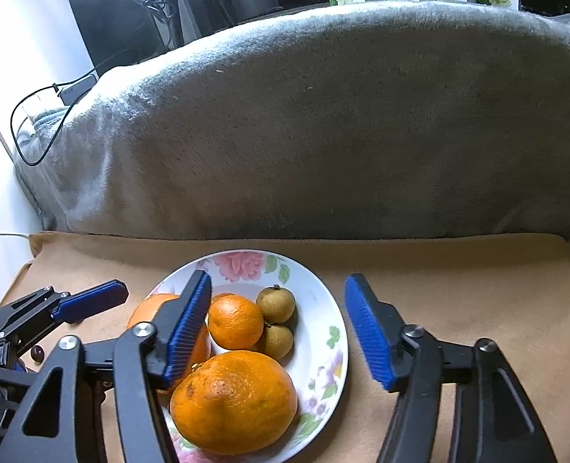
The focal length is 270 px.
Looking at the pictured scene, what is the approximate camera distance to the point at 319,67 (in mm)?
128

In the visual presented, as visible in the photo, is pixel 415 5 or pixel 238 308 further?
pixel 238 308

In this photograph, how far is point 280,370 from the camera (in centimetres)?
13.3

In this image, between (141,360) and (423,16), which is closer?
(141,360)

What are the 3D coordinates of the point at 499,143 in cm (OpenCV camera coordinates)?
(13.8, -5.2, 12.5)

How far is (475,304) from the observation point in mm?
158

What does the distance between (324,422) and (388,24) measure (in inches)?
8.42

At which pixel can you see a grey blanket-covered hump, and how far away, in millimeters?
(339,130), 153 millimeters

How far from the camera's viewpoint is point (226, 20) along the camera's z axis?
76.0 centimetres

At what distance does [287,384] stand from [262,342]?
48mm

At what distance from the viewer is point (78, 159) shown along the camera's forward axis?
22.9 centimetres

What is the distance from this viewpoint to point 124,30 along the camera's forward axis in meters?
0.583

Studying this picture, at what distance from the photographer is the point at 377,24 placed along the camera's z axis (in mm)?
103

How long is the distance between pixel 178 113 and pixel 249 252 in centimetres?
12.3

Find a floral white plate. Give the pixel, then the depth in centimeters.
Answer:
(331, 318), 16.8 centimeters

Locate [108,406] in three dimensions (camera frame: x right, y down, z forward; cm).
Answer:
(-16.0, 16.8, 17.0)

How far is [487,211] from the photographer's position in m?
0.166

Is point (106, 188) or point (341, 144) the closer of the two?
point (341, 144)

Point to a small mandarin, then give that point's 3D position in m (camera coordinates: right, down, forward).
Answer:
[235, 321], at (-0.030, 0.055, 0.157)

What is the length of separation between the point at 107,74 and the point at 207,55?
13.2 centimetres

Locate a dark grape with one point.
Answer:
(39,353)
